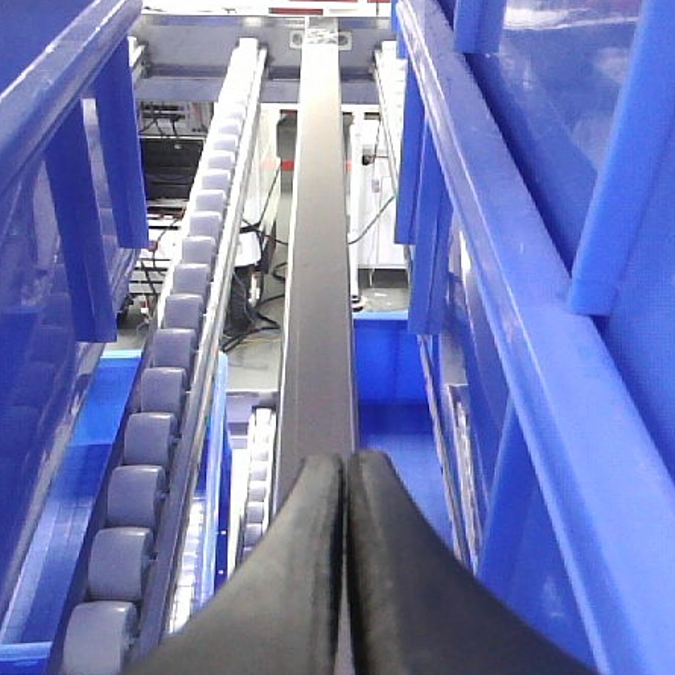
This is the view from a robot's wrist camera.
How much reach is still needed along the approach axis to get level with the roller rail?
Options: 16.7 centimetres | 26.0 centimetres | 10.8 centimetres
26.0 centimetres
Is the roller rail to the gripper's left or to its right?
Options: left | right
left
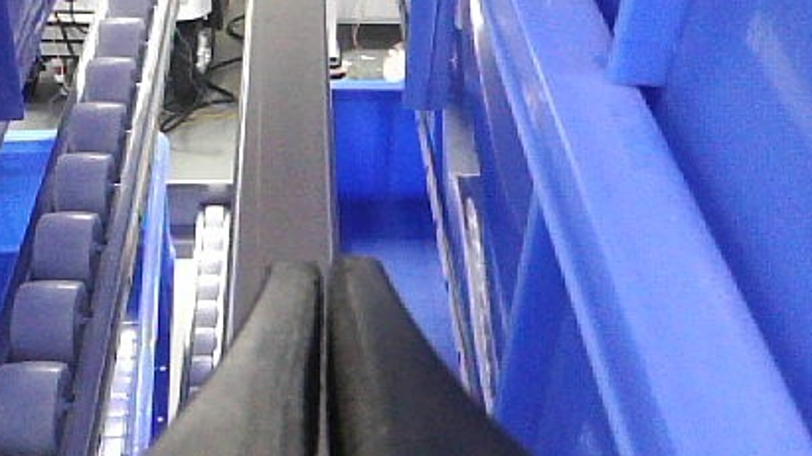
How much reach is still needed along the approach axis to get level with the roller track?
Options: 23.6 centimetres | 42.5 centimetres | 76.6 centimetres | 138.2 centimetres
23.6 centimetres
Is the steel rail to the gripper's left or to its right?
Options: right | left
left
